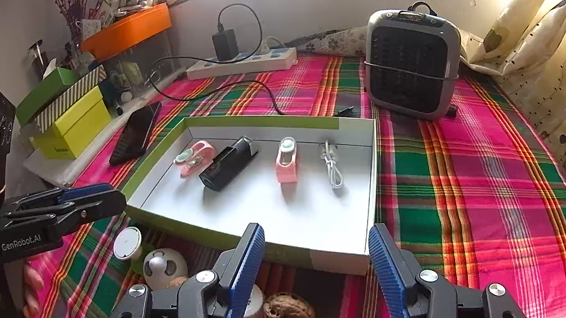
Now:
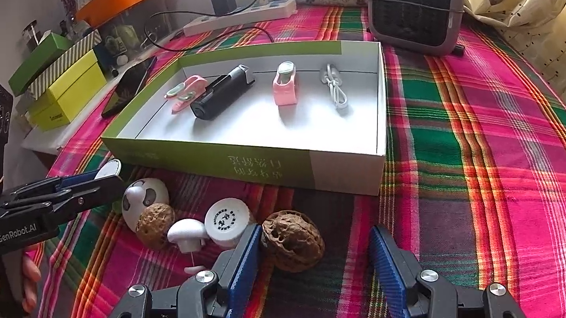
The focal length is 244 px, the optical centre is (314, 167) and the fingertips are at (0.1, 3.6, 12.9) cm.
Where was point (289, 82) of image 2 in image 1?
[291, 163]
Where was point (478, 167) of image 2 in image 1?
[456, 244]
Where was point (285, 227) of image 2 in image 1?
[279, 306]
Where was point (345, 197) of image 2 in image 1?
[338, 277]
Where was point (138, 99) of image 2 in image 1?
[148, 161]
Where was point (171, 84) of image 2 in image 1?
[179, 145]
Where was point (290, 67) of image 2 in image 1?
[291, 146]
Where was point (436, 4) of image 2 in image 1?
[431, 72]
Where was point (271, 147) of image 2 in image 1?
[278, 244]
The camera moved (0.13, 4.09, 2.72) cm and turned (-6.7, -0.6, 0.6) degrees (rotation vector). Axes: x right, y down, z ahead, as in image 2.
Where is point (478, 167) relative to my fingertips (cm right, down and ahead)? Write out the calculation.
Match in image 1: (456, 244)
Lens distortion: too large to triangulate
Depth by eye ≈ 14.5 cm
Right of the camera ≈ 11.6 cm
Down from the camera ≈ 0.0 cm
Offset = (right, down, depth) - fingertips = (11.6, 0.0, 14.5) - (0.1, 3.6, 12.9) = (11.5, -3.6, 1.6) cm
If I closed now, would that point be between the fingertips? no
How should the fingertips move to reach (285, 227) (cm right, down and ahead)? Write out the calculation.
Match in image 1: (279, 306)
Lens distortion: too large to triangulate
Depth by eye ≈ 11.0 cm
Right of the camera = (x - centre x) * depth / focal length = (285 - 314) * 11.0 / 244 = -1.3 cm
Down from the camera = (y - centre y) * depth / focal length = (227 - 167) * 11.0 / 244 = 2.7 cm
Offset = (right, down, depth) - fingertips = (-1.3, 2.7, 11.0) - (0.1, 3.6, 12.9) = (-1.4, -0.9, -1.9) cm
If I closed now, would that point be between the fingertips? maybe
